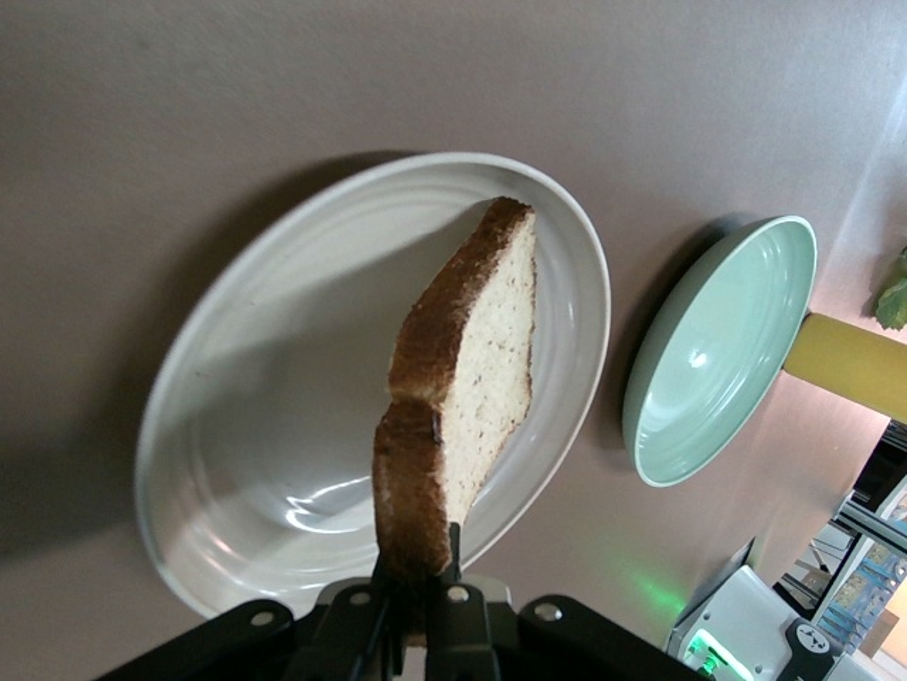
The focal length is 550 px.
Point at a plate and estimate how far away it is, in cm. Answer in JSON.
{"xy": [719, 339], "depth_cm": 40.3}
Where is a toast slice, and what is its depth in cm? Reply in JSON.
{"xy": [458, 379], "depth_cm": 14.0}
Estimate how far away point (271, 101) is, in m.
0.15
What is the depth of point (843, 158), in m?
0.41
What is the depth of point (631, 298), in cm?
31.1
